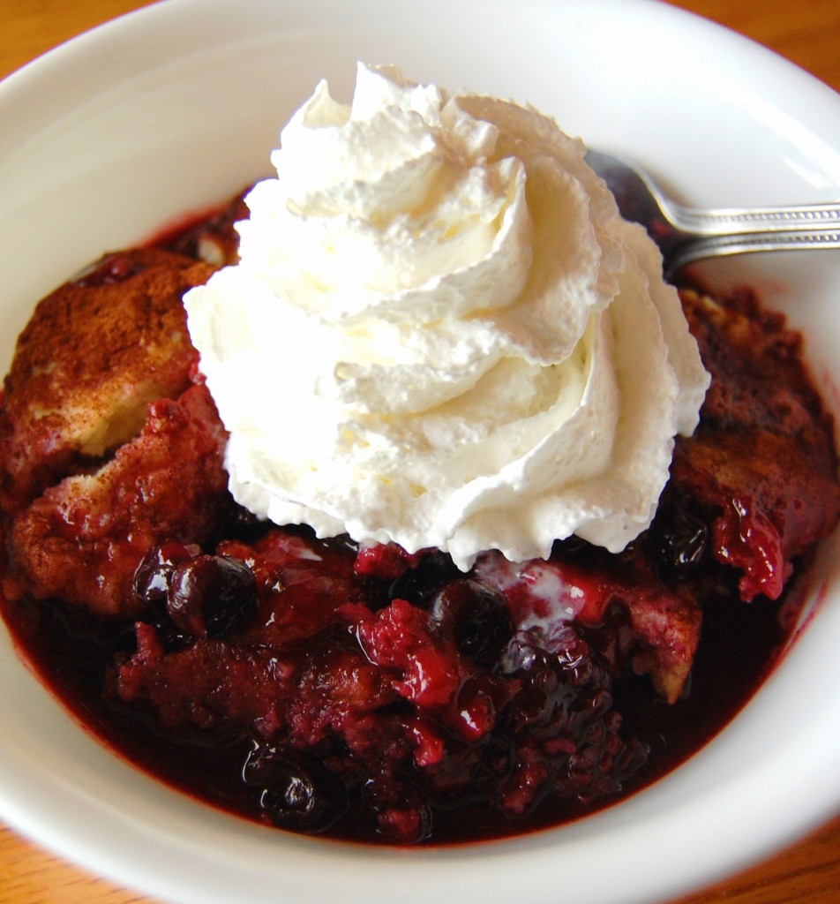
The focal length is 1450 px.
(1) Need depth of the blueberry at 296,789 from the camera.
Solution: 19.0 cm
(2) how far between the blueberry at 296,789 and pixel 447,353
Solution: 6.0 cm
(3) Looking at this photo, what's the depth of the swirl of whipped cream at 446,334?
Solution: 18.9 cm
